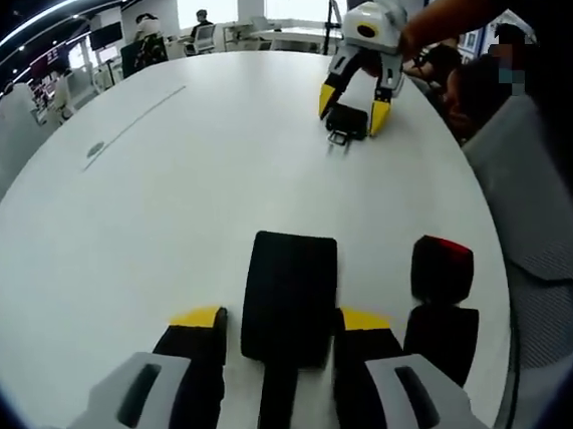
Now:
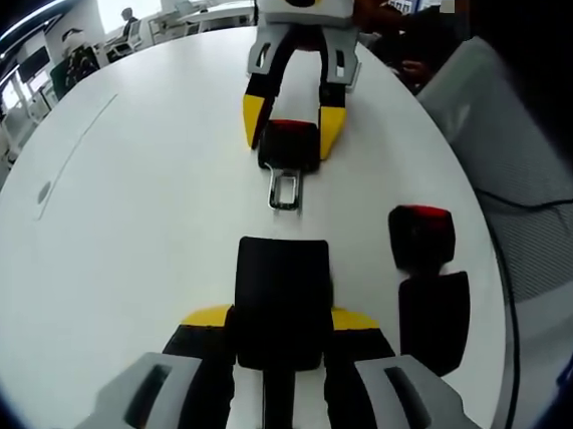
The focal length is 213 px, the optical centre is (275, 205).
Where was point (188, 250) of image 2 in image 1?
[225, 226]
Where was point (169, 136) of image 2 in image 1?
[230, 131]
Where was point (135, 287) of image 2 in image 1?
[163, 246]
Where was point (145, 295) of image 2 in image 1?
[170, 255]
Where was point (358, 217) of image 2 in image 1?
[387, 236]
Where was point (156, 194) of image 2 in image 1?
[207, 174]
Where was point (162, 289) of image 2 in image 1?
[188, 253]
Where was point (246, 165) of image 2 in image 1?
[296, 170]
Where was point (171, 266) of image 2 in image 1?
[204, 236]
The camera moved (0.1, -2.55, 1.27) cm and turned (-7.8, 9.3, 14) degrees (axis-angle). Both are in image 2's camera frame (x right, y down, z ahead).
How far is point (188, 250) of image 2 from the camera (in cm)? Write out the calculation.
In image 1: (225, 226)
Lens distortion: too large to triangulate
Depth ~ 14.3 cm
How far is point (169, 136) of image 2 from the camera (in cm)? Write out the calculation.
In image 1: (230, 131)
Lens distortion: too large to triangulate
Depth ~ 20.6 cm
